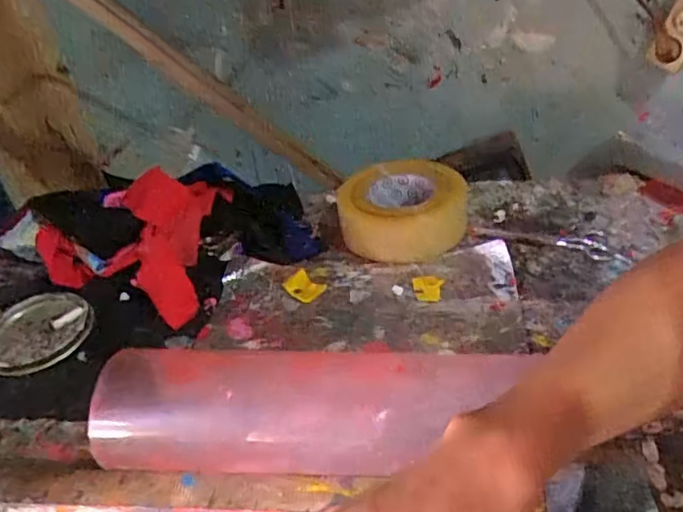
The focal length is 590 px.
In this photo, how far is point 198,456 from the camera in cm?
40.9

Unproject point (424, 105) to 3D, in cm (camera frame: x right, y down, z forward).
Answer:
(15.2, -27.5, 106.5)

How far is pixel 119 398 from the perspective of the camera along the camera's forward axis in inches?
16.89

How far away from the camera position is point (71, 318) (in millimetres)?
610

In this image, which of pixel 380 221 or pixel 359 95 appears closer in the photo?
pixel 380 221

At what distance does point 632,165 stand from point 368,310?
25.73 inches

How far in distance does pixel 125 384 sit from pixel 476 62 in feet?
2.581

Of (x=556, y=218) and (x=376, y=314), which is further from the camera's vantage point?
(x=556, y=218)

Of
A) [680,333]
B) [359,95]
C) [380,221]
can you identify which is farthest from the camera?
[359,95]

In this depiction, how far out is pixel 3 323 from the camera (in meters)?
0.619

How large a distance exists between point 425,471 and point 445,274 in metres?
0.384

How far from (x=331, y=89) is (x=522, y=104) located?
35.0 cm

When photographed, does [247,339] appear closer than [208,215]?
Yes

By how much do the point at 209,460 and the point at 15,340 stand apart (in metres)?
0.315

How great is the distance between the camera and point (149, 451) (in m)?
0.419

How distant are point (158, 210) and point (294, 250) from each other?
0.494ft

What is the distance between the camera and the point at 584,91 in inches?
41.51

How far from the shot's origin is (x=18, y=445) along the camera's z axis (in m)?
0.512

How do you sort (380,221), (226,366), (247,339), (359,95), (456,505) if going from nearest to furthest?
(456,505), (226,366), (247,339), (380,221), (359,95)

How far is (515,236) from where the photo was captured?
64.5cm

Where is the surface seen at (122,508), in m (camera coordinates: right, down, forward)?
(-0.144, 0.166, 0.399)

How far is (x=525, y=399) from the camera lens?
25.1 centimetres

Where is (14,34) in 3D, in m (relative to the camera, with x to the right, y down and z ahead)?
(-0.417, -0.283, 0.785)
